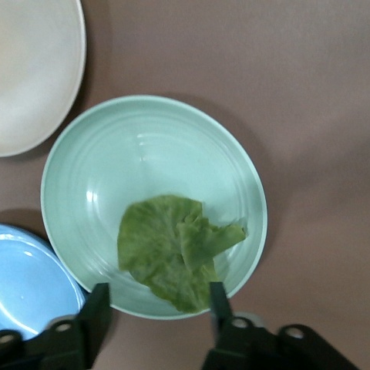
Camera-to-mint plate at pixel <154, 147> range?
approximately 9.6 inches
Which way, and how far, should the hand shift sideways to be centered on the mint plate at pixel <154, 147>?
0.4 inches to the left
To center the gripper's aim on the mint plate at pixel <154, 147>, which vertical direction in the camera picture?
up
